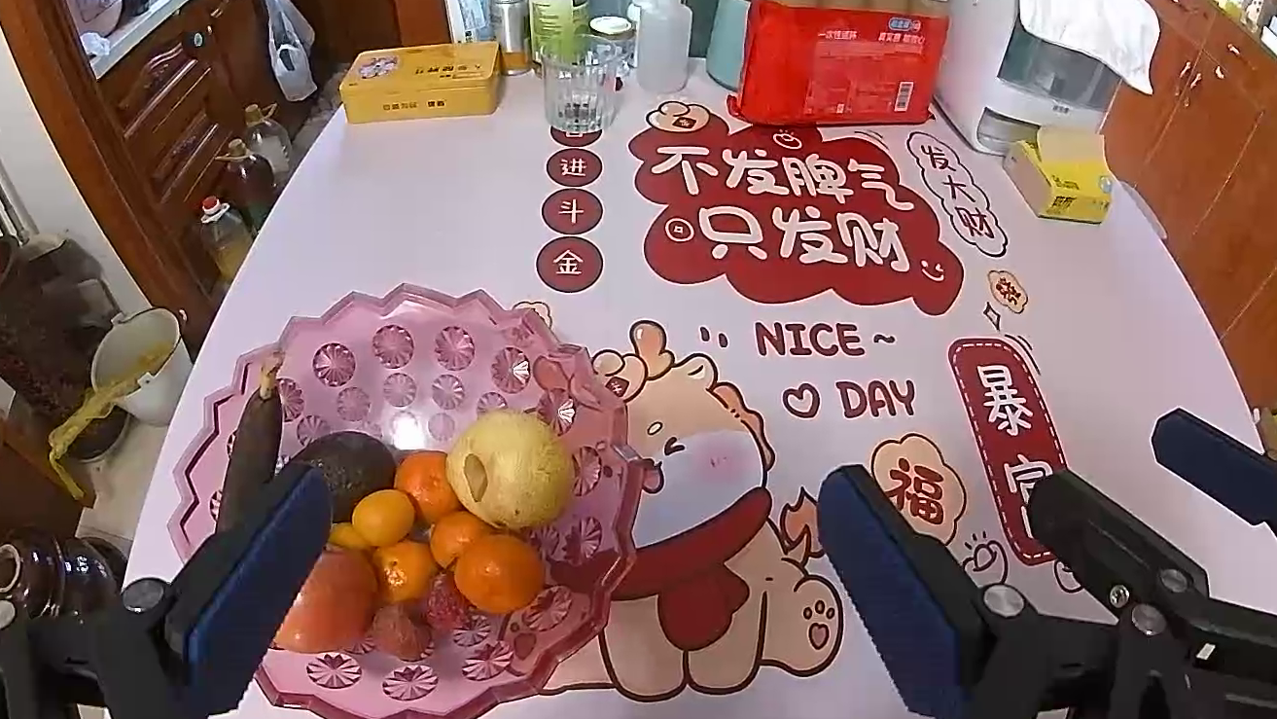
(1) Is the yellow pear at [509, 466]'s width under 10cm? Return a boolean.
Solution: true
(2) What's farther from the viewpoint: the yellow pear at [509, 466] or the pink scalloped bowl at [406, 365]?
Solution: Looks like the pink scalloped bowl.
(3) Estimate the distance between the camera and the dark avocado at [357, 466].
Solution: The depth is 33.1cm.
